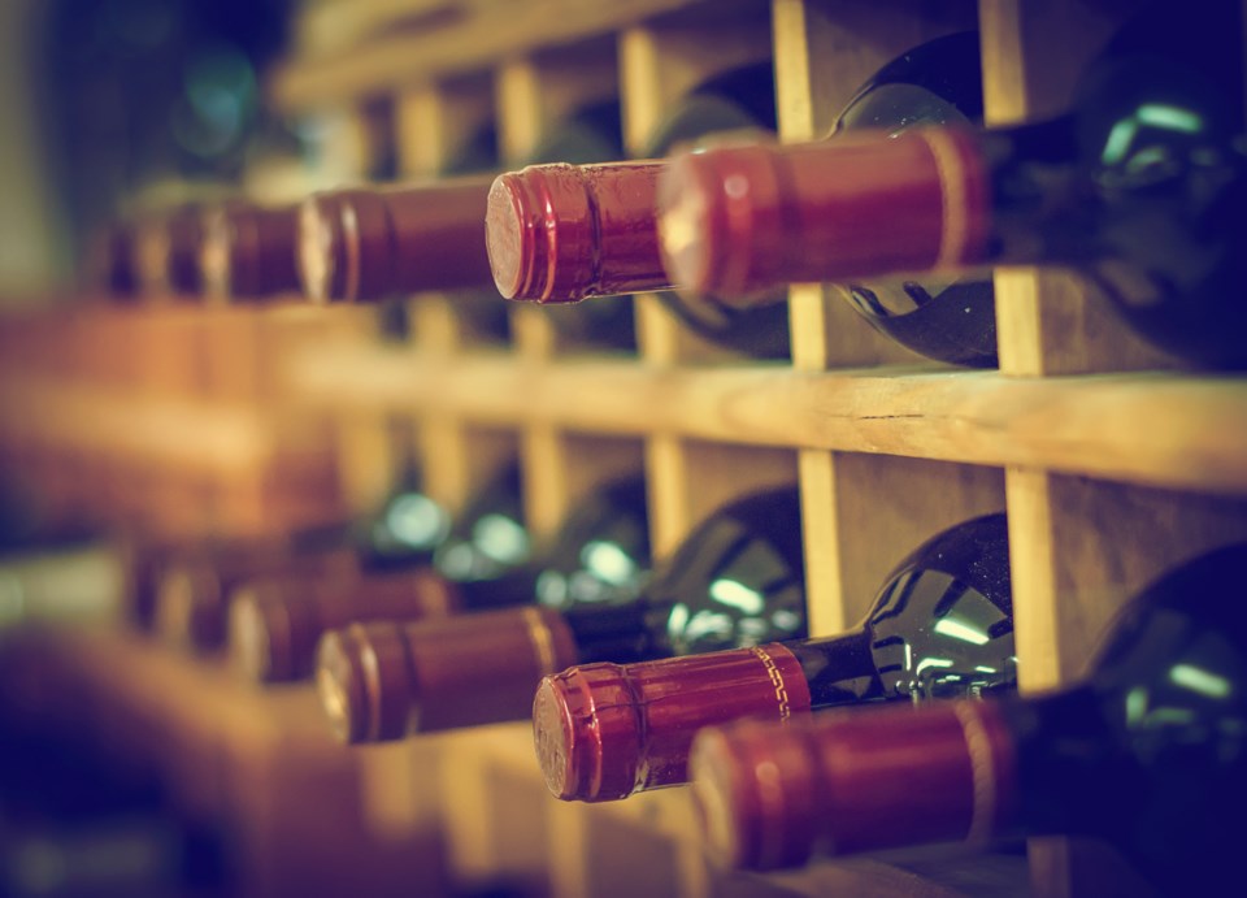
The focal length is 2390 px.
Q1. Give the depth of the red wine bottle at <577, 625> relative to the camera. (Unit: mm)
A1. 586 mm.

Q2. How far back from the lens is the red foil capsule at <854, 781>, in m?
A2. 0.439 m.

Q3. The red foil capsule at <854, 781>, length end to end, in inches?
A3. 2.3 in.

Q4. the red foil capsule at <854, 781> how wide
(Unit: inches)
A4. 1.0 in.

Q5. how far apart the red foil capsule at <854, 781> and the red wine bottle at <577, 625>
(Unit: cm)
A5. 15.7 cm.

